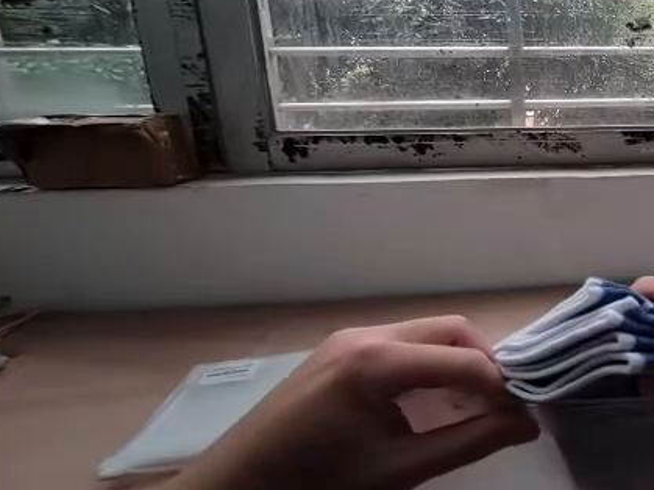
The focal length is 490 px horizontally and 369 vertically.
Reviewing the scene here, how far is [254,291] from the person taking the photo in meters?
0.841

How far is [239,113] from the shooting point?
79.0 centimetres

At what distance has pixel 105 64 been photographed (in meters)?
0.826

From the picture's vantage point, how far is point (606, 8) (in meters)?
0.529

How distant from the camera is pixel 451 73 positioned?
0.662 metres

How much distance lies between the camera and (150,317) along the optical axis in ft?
3.145

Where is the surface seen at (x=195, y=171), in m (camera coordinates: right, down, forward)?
(-0.171, -0.142, 0.846)

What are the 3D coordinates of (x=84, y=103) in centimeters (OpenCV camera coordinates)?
(-31.2, -26.9, 87.4)

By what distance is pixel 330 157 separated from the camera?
2.567 ft

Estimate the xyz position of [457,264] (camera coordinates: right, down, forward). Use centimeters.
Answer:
(17.7, 5.0, 78.3)

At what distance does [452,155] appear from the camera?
0.710m

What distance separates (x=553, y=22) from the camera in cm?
57.1

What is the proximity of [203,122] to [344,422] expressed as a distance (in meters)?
0.688
